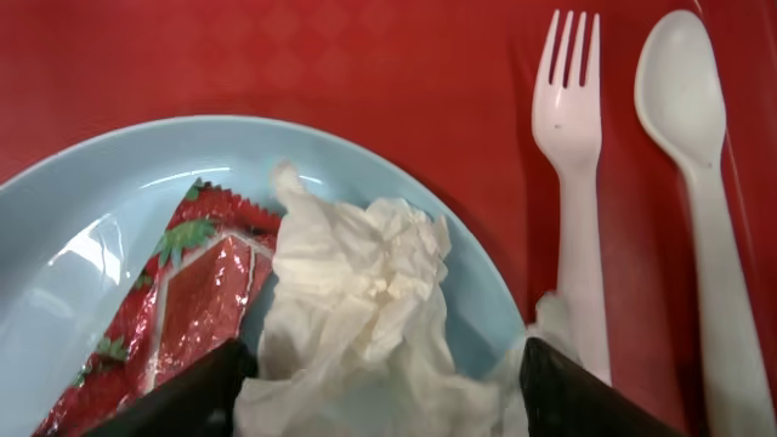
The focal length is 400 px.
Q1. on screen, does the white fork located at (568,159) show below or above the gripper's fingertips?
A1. The white fork located at (568,159) appears above the gripper's fingertips in the photo.

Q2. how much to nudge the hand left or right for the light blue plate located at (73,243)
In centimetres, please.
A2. The side-to-side move that centers the gripper on the light blue plate located at (73,243) is 10.1 cm to the left.

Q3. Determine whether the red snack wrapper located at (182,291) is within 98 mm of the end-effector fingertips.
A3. Yes.

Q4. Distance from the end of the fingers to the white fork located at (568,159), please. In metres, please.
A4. Measured from the fingertips, the white fork located at (568,159) is 0.096 m away.

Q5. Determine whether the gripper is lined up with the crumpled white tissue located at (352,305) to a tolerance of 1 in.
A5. Yes.

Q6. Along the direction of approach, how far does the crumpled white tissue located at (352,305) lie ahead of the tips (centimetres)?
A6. The forward offset of the crumpled white tissue located at (352,305) from the gripper's fingertips along the tool axis is 1.1 cm.

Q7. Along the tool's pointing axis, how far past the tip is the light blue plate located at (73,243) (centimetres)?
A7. Counting only the direction the gripper points, the light blue plate located at (73,243) is ahead of the jaw tips by 3.8 cm.

